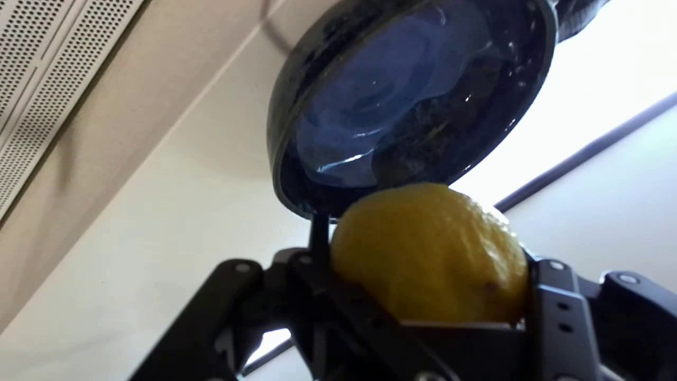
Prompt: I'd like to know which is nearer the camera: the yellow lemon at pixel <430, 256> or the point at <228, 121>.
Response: the yellow lemon at pixel <430, 256>

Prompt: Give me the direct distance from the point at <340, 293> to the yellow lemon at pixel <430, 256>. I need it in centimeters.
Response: 3.4 cm

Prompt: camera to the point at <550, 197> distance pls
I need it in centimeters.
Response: 70.3 cm

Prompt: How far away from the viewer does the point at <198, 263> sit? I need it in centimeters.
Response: 38.5 cm

